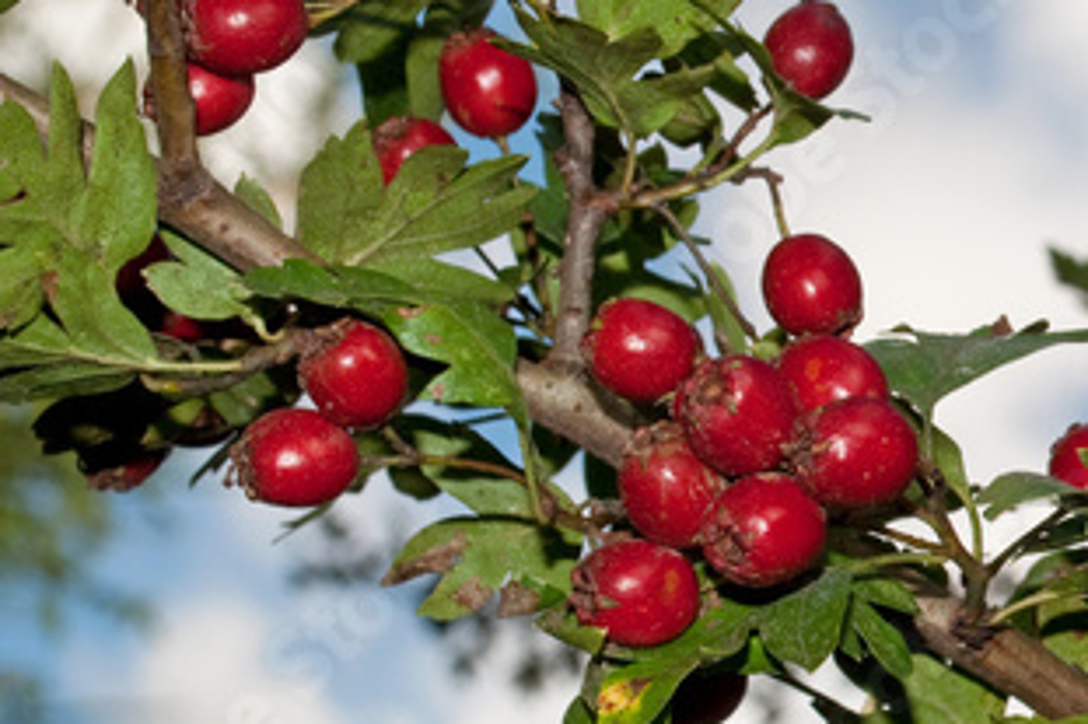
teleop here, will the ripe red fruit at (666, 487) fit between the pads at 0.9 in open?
yes
